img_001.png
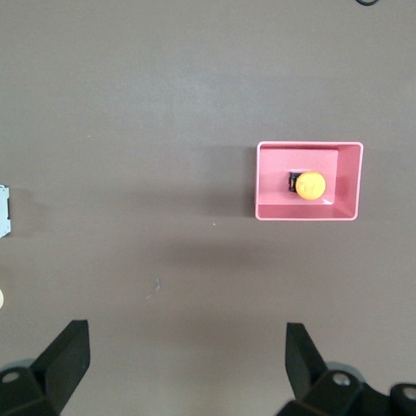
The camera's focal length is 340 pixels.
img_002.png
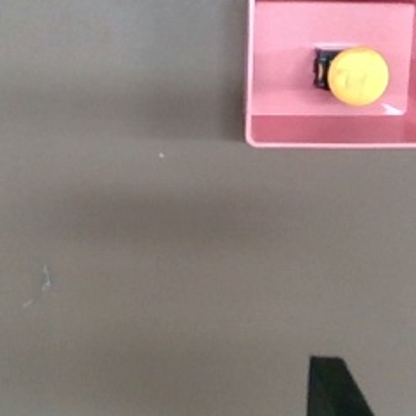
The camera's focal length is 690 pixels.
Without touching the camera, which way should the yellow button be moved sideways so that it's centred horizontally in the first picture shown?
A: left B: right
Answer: A
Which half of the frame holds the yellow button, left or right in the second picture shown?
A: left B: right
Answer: B
